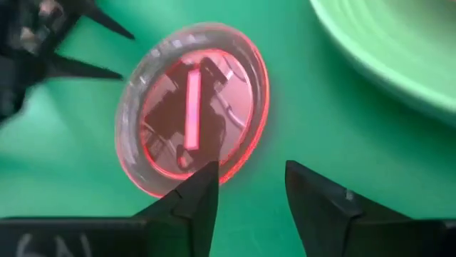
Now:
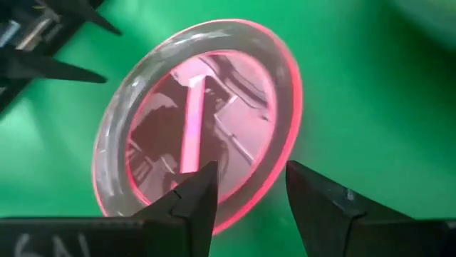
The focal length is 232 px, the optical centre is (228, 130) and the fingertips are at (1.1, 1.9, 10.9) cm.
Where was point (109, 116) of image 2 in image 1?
[123, 106]
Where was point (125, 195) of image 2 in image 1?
[148, 167]
